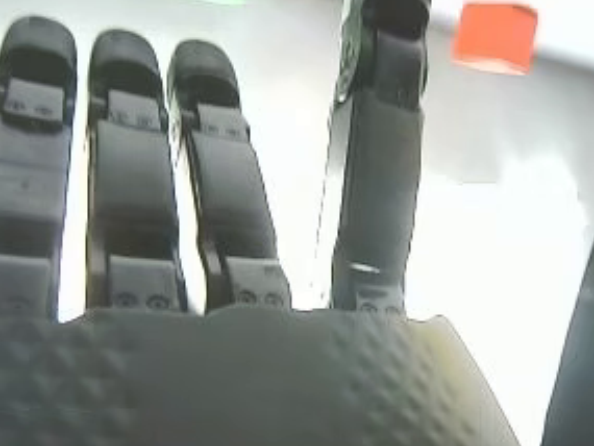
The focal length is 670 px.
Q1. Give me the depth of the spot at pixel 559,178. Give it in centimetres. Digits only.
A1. 53.3

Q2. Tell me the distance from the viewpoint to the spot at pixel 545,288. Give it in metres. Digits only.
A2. 0.564

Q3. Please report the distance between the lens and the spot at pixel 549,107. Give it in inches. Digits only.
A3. 19.9

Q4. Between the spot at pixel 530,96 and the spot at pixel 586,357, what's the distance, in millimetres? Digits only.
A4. 267

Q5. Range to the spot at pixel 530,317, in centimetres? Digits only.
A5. 56.5

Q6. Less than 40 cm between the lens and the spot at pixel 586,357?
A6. No.

